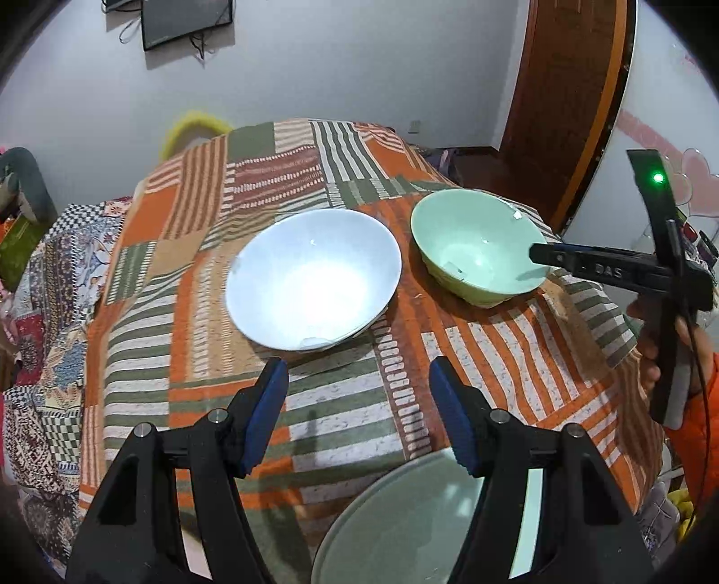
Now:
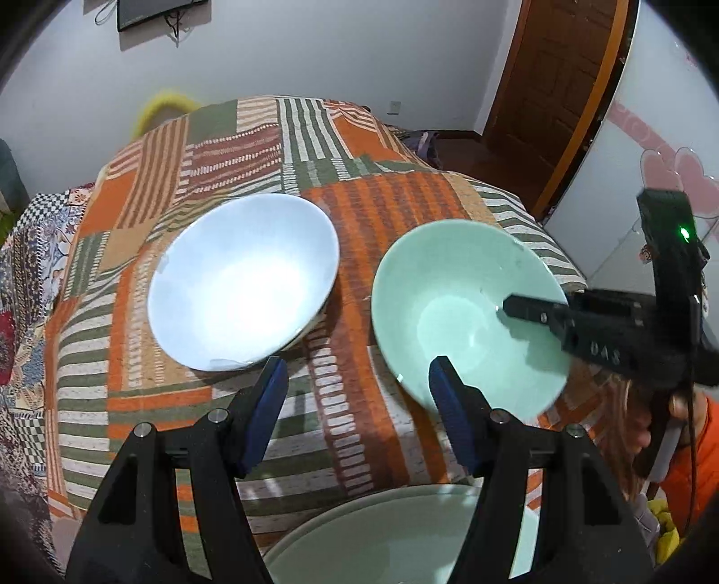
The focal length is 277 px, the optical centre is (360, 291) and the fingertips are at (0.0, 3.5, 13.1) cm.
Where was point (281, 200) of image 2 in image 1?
[343, 214]
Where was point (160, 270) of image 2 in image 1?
[234, 271]
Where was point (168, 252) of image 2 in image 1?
[240, 257]
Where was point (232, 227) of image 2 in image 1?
[298, 236]
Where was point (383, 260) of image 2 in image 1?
[434, 262]
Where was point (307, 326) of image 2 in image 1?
[374, 318]
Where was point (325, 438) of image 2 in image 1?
[391, 408]
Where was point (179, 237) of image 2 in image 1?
[249, 244]
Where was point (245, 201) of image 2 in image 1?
[308, 215]
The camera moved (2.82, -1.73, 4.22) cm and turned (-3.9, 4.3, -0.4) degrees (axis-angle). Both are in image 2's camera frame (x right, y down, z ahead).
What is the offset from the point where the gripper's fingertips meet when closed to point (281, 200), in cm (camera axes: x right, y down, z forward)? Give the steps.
Match in image 1: (343, 214)
Lens distortion: too large to triangulate
Estimated depth ≈ 20.1 cm
Right of the camera ≈ -6.2 cm
Down from the camera ≈ -7.0 cm
Offset = (right, down, depth) - fingertips = (-6.2, -7.0, 20.1) - (0.0, 3.5, 13.1) = (-6.2, -10.5, 7.0) cm
Is that point where the fingertips would close? no
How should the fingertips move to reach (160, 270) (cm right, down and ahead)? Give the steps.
Match in image 1: (234, 271)
Lens distortion: too large to triangulate
Estimated depth ≈ 17.1 cm
Right of the camera ≈ -15.4 cm
Down from the camera ≈ -1.6 cm
Offset = (right, down, depth) - fingertips = (-15.4, -1.6, 17.1) - (0.0, 3.5, 13.1) = (-15.4, -5.1, 4.0) cm
Is that point where the fingertips would close? no
